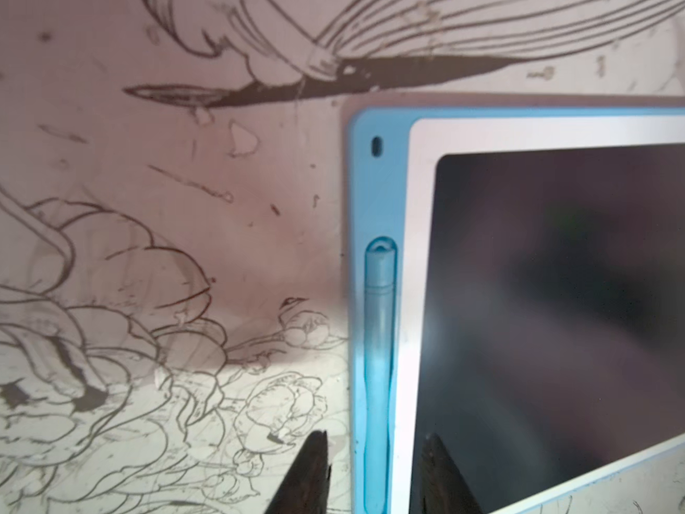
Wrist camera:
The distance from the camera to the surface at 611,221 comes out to 0.12m.
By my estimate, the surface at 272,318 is 0.10m from the camera.
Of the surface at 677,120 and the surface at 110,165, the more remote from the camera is the surface at 677,120.
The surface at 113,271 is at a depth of 0.09m.
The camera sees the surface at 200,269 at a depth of 0.09m.
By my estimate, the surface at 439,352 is 0.12m from the camera.
